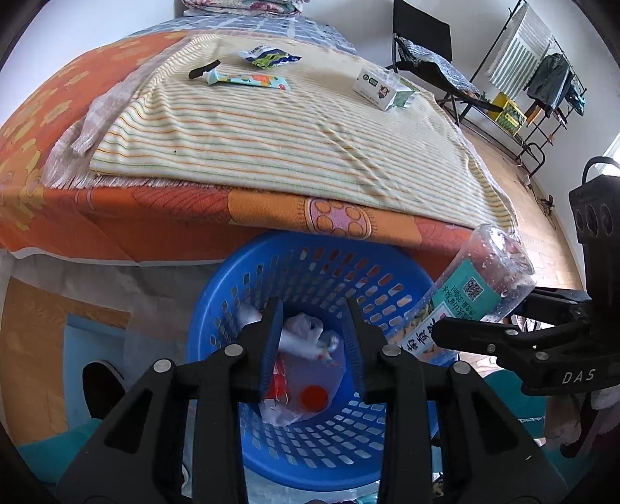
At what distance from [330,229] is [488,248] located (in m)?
0.108

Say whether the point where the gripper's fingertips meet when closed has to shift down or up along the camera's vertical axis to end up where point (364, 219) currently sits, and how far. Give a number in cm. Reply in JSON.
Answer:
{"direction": "up", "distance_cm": 5.5}

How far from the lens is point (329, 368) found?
369 millimetres

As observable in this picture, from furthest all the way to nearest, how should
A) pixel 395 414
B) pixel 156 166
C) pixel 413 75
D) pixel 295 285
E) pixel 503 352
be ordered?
pixel 413 75, pixel 295 285, pixel 156 166, pixel 503 352, pixel 395 414

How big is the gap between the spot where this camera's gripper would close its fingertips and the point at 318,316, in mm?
287

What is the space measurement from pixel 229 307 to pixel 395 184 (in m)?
0.202

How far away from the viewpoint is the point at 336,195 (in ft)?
0.591

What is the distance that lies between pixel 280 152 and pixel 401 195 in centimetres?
11.6

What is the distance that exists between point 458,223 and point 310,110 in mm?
203

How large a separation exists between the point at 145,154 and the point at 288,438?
0.327 metres

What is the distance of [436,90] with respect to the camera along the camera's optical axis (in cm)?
153.2

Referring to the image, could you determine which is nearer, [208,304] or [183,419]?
[183,419]

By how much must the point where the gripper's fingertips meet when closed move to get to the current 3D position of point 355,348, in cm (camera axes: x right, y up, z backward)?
(1.8, -0.6, 4.4)

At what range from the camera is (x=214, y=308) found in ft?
0.580

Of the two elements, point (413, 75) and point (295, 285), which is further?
point (413, 75)

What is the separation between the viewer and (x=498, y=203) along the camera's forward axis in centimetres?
28.5

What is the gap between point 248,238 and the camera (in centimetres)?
20.4

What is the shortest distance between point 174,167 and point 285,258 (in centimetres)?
14.7

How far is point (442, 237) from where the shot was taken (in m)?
0.208

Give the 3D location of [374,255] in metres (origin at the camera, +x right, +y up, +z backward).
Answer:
(0.070, -0.011, -0.260)

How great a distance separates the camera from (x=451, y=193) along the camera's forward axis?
0.813 feet

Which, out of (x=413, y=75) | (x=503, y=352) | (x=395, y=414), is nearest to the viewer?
(x=395, y=414)

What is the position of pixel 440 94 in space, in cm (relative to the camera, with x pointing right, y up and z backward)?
(112.3, 131.7, -155.2)

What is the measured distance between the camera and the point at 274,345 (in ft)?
0.299

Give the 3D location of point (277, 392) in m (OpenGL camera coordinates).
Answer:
(-0.050, -0.217, -0.303)

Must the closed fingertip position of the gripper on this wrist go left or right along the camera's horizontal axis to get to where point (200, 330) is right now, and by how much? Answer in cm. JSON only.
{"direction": "left", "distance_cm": 8.1}
